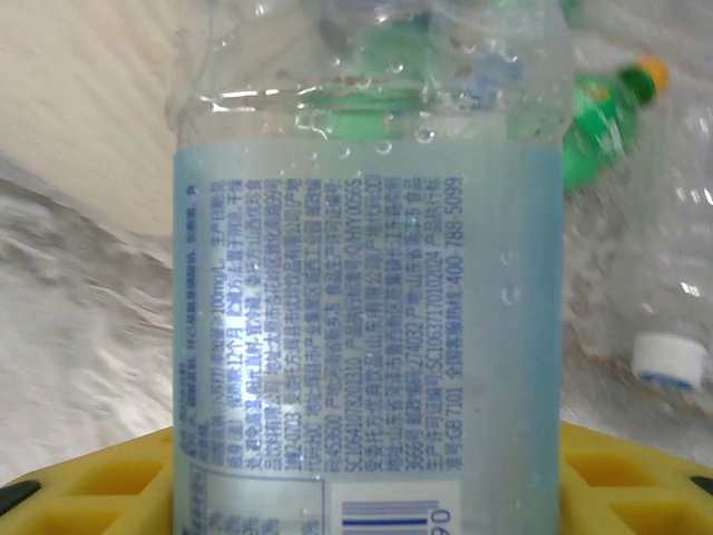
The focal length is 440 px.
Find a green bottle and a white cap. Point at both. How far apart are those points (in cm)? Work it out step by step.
Green bottle: at (599, 136), depth ≈ 25.8 cm
White cap: at (666, 359), depth ≈ 21.5 cm
Gap across the image ≈ 12.5 cm
Depth gap = 25.8 - 21.5 = 4.3 cm
Distance = √(gap across the image² + depth gap²) = √(12.5² + 4.3²) = 13.2 cm
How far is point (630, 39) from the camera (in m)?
0.35
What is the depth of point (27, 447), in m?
0.28
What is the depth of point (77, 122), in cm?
20.2
